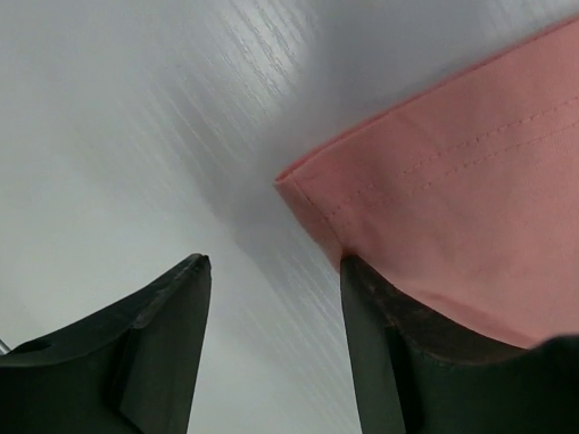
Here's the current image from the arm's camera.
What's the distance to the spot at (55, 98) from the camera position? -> Its depth is about 15.8 cm.
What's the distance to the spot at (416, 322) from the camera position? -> Its depth is about 8.9 cm.
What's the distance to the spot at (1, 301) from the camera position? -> Its depth is about 22.2 cm.
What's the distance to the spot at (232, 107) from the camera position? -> Its depth is about 14.2 cm.
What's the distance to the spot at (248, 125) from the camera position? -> Its depth is about 14.4 cm.
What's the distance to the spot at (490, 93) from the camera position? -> Its depth is about 11.9 cm.
